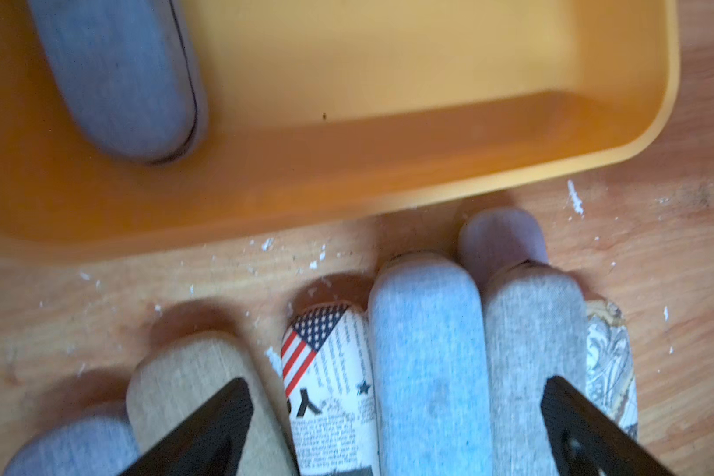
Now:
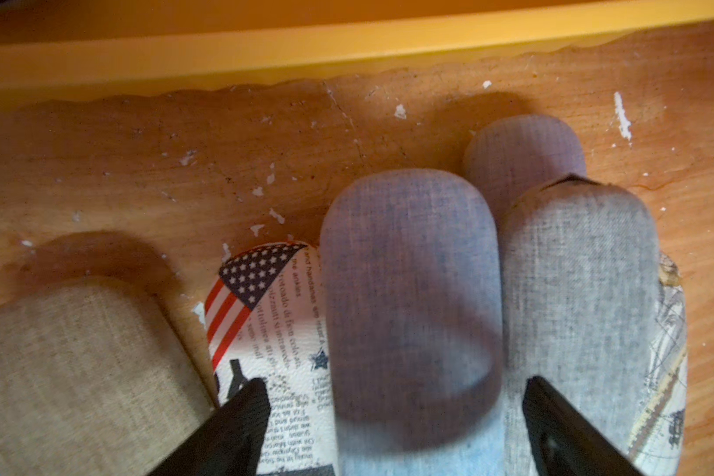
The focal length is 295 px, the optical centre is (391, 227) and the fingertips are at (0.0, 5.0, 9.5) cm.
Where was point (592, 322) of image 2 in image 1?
[544, 357]
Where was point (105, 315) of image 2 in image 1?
[221, 359]
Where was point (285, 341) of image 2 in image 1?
[339, 374]
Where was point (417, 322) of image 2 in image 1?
[432, 360]
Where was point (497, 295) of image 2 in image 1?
[482, 341]
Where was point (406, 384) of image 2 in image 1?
[425, 401]
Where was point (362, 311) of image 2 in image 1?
[398, 354]
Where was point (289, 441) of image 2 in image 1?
[340, 448]
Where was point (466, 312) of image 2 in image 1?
[462, 353]
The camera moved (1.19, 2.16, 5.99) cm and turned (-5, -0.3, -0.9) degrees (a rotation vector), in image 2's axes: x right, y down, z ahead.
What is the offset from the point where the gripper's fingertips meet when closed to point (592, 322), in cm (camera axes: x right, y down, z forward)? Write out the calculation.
Same point in image 1: (544, 357)
Lens distortion: small
With the camera's turn undone = (544, 357) rotated by (5, 0.3, 0.9) degrees = (539, 330)
Disparity in x = 539 - 592 = -53 px
Pixels from centre = 539 - 391 = 148 px
Depth = (focal length * move right - pixels from centre * move ahead) / disparity = (295 * 1.19 - 148 * 5.99) / (-53) = (351.05 - 886.52) / (-53) = -535.47 / (-53) = 10.1 cm
Right of the camera ~ 6.9 cm
Down from the camera ~ 3.1 cm
Offset = (right, down, depth) - fingertips = (6.9, 3.1, 10.1) - (0.0, 5.0, 9.5) = (6.9, -1.9, 0.6) cm
Between the fingers? no
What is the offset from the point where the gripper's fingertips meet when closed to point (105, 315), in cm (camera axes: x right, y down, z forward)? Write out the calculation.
Same point in image 1: (221, 359)
Lens distortion: small
With the camera's turn undone = (221, 359) rotated by (5, 0.3, 0.9) degrees = (227, 326)
Disparity in x = 227 - 105 = 122 px
Pixels from centre = 227 - 391 = -164 px
Depth = (focal length * move right - pixels from centre * move ahead) / disparity = (295 * 1.19 - (-164) * 5.99) / 122 = (351.05 - (-982.36)) / 122 = 1333.41 / 122 = 10.9 cm
Right of the camera ~ -10.6 cm
Down from the camera ~ 3.1 cm
Offset = (right, down, depth) - fingertips = (-10.6, 3.1, 10.9) - (0.0, 5.0, 9.5) = (-10.6, -1.9, 1.4) cm
Between the fingers? no
